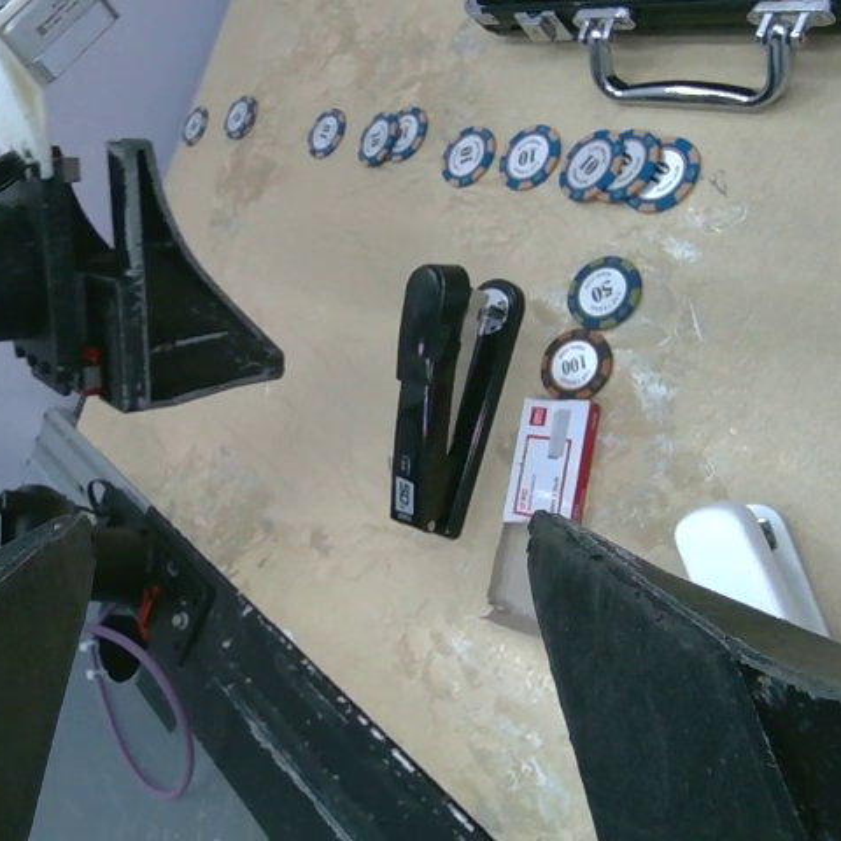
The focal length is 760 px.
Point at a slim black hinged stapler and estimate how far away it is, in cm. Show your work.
Location: (459, 319)
Edge pixels: (404, 523), (469, 285)
Apparent span = sqrt((469 - 404)**2 + (523 - 285)**2) = 247 px
Physical span ~ 13.5 cm
Distance from the camera = focal length * physical span / apparent span = 760 * 13.5 / 247 = 41.5 cm
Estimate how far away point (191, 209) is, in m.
0.74
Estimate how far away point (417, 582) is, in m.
0.46
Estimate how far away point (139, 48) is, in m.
0.78
